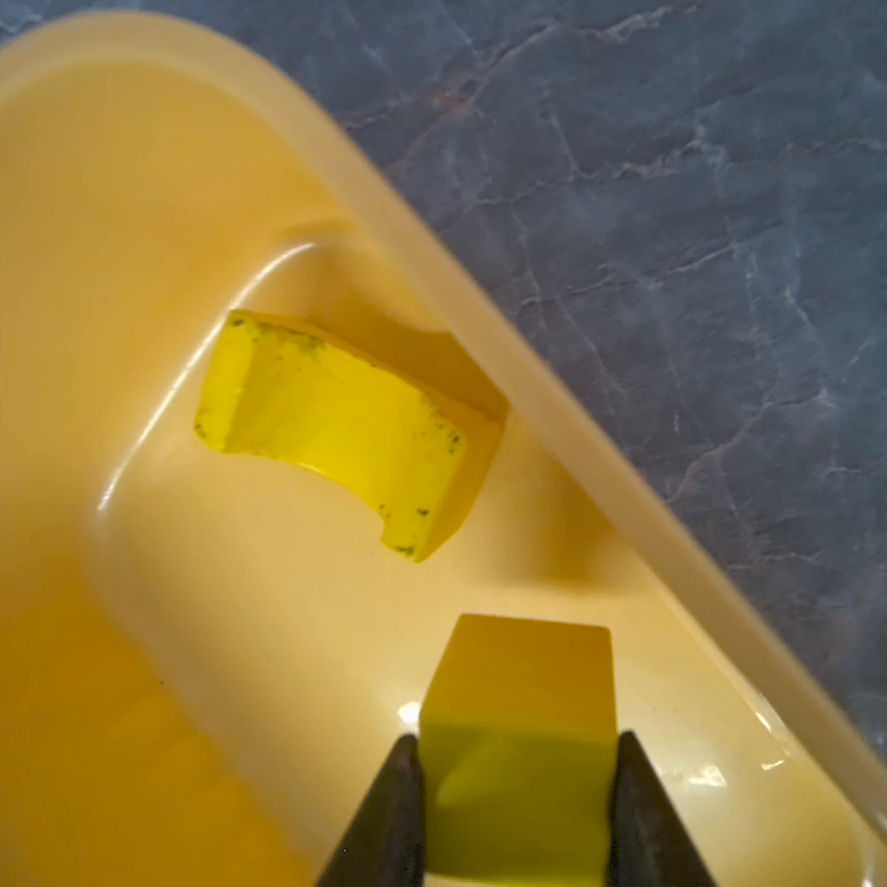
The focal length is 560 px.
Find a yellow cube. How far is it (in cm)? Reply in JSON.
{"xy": [522, 678], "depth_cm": 8.8}
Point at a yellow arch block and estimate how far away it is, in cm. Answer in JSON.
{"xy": [329, 422], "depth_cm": 11.6}
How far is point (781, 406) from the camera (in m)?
0.122
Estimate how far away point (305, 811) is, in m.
0.162
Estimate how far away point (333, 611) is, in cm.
15.1
